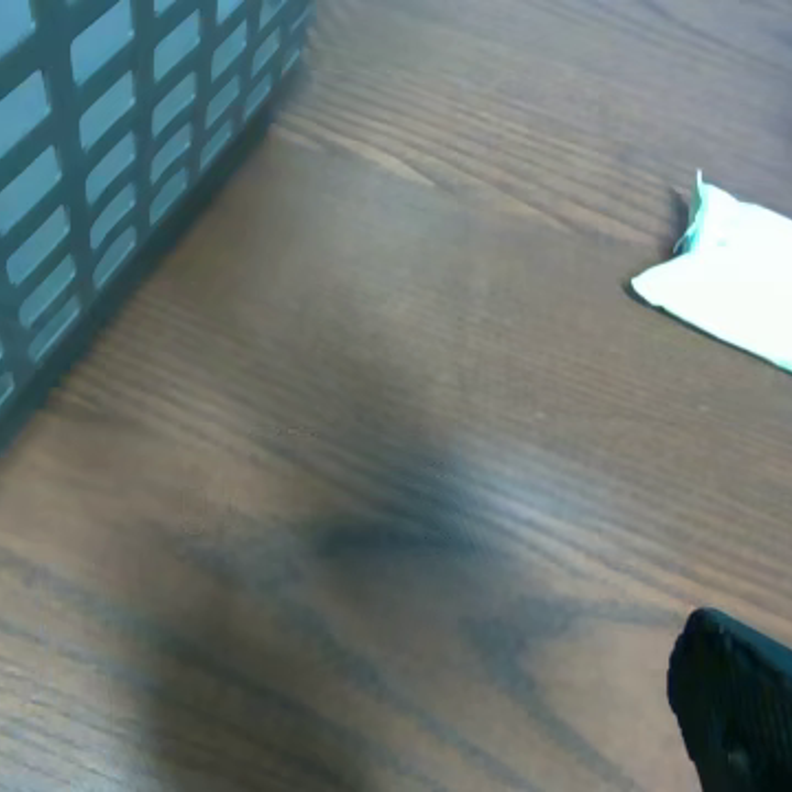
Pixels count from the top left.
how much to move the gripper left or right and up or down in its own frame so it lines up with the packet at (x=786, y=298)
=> right 21.4 cm, down 3.0 cm
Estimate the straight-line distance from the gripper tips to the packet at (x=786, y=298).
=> roughly 32.5 cm
